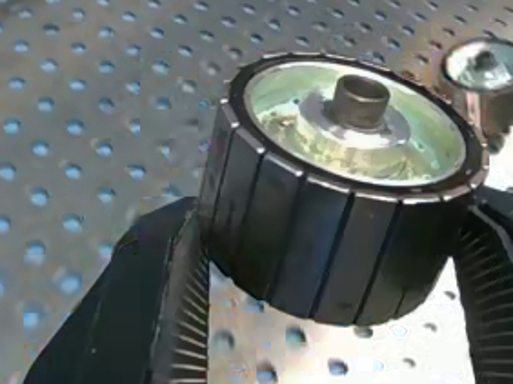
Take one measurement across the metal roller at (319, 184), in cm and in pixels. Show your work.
True span ≈ 3.3 cm
Edge pixels: (212, 140), (454, 240)
Span in the image = √((454 − 212)² + (240 − 140)²) = 262 px
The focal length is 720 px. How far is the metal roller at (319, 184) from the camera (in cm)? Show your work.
Distance from the camera = focal length × true span ÷ span in the image = 720 × 3.3 ÷ 262 = 9.1 cm
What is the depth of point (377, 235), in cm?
8.3
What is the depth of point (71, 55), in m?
0.266
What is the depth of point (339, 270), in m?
0.086
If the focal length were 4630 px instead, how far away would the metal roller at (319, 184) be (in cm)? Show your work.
Distance from the camera = focal length × true span ÷ span in the image = 4630 × 3.3 ÷ 262 = 58.3 cm
